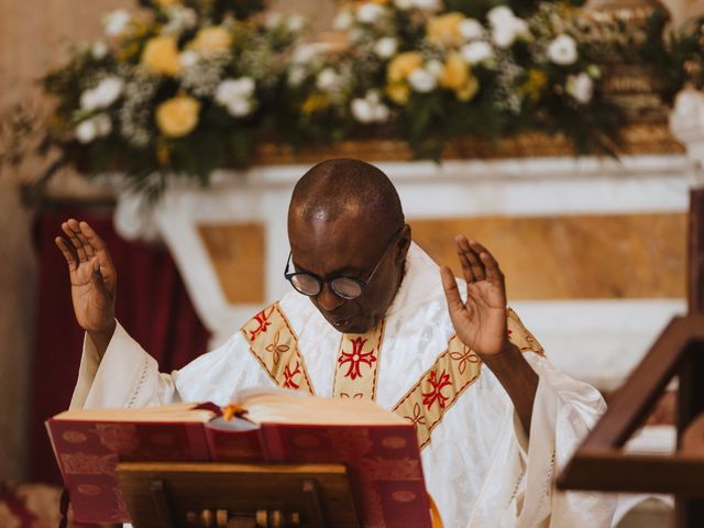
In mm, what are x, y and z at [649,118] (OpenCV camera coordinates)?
(1337, -655, 11660)

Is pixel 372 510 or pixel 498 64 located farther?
pixel 498 64

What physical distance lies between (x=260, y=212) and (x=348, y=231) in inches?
204

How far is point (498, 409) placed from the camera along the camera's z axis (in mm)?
7842

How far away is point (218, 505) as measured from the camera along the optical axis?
6.25m

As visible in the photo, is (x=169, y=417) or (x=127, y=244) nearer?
(x=169, y=417)

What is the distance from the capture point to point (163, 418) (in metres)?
6.10

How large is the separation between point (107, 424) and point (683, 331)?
1782 millimetres

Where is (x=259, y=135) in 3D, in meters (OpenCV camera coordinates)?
(-0.44, -0.61, 12.34)

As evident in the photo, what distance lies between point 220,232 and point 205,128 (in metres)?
0.59

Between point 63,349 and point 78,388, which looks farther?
point 63,349

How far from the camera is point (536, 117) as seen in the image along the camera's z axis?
38.4 feet

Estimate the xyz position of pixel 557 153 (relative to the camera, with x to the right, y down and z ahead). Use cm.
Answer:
(94, -50, 1184)

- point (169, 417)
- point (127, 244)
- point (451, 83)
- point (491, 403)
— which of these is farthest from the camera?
point (127, 244)

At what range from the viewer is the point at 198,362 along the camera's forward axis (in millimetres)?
8490

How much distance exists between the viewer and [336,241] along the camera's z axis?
7429 mm

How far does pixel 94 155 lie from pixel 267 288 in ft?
3.50

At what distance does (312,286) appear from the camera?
744cm

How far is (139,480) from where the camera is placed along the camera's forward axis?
246 inches

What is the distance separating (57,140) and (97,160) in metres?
0.78

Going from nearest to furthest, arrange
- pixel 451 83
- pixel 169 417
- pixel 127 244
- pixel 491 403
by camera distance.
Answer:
pixel 169 417, pixel 491 403, pixel 451 83, pixel 127 244

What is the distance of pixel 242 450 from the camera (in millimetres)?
6072

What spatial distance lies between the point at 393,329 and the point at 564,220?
3.79m
